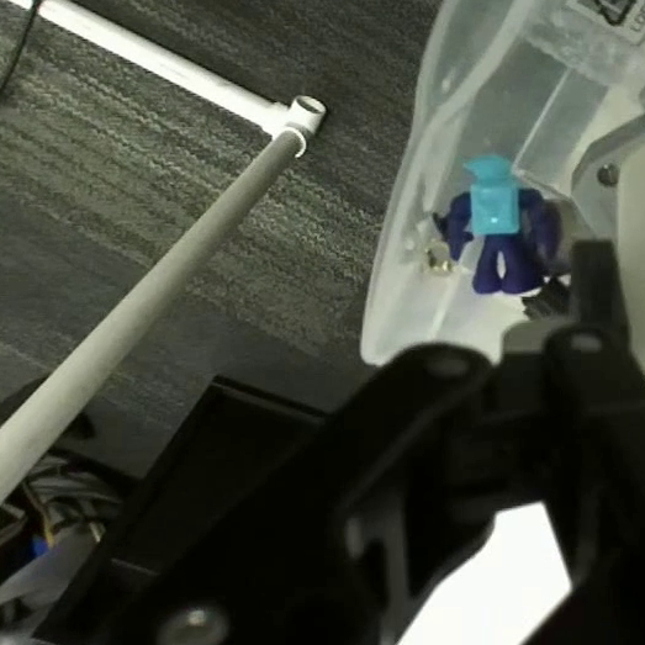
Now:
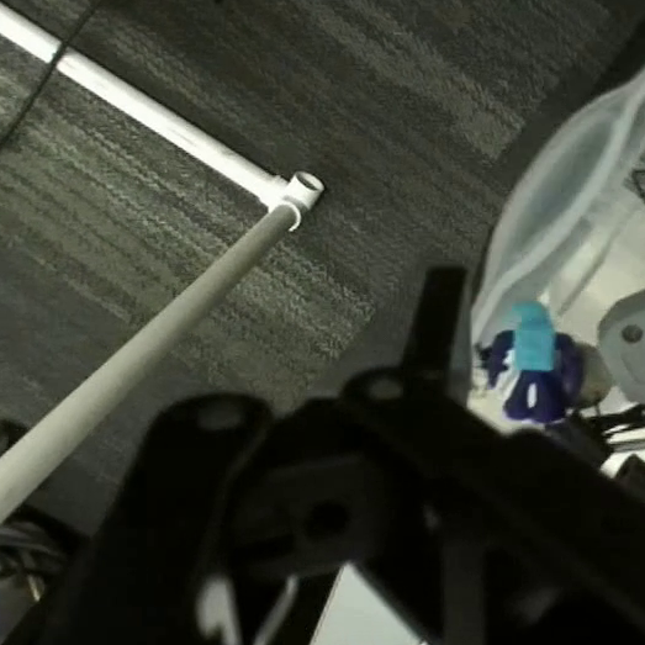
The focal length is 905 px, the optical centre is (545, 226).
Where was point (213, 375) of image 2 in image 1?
[241, 311]
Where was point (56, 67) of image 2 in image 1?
[37, 13]
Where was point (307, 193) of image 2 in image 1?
[309, 116]
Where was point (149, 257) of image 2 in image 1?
[162, 199]
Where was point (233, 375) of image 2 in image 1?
[261, 309]
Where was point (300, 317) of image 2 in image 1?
[320, 245]
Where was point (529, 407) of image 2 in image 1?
[499, 278]
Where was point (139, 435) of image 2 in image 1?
[179, 378]
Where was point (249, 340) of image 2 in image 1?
[273, 274]
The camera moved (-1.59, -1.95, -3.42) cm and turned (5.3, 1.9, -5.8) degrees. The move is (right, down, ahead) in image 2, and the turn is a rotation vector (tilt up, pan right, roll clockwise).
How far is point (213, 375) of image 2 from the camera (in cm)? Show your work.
In image 1: (241, 311)
Lens distortion: small
Corrected for the turn = (241, 311) rotated by (-5.3, -1.9, 5.8) degrees = (192, 364)
Parallax in x = 192 - 213 = -21 px
Pixels from centre = 192 - 545 = -353 px
Depth = (focal length * move right - pixels from centre * move ahead) / parallax = (905 * (-1.59) - (-353) * (-3.42)) / (-21) = (-1438.95 - 1207.26) / (-21) = -2646.21 / (-21) = 126.0 cm
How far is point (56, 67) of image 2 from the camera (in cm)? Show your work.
In image 1: (37, 13)
Lens distortion: small
Corrected for the turn = (37, 13) rotated by (-5.3, -1.9, 5.8) degrees = (28, 45)
Parallax in x = 28 - 56 = -28 px
Pixels from centre = 28 - 545 = -517 px
Depth = (focal length * move right - pixels from centre * move ahead) / parallax = (905 * (-1.59) - (-517) * (-3.42)) / (-28) = (-1438.95 - 1768.14) / (-28) = -3207.09 / (-28) = 114.5 cm
